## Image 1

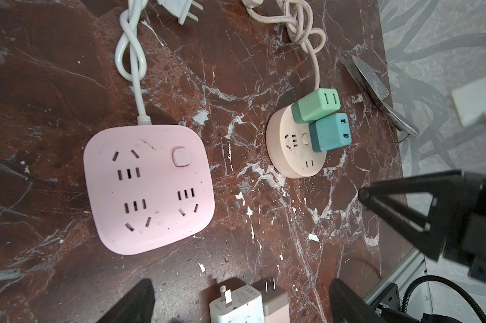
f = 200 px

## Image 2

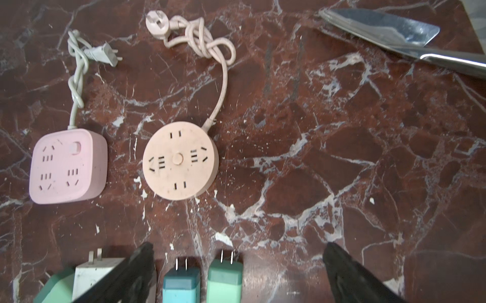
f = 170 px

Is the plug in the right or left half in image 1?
right

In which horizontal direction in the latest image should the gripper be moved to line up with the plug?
left

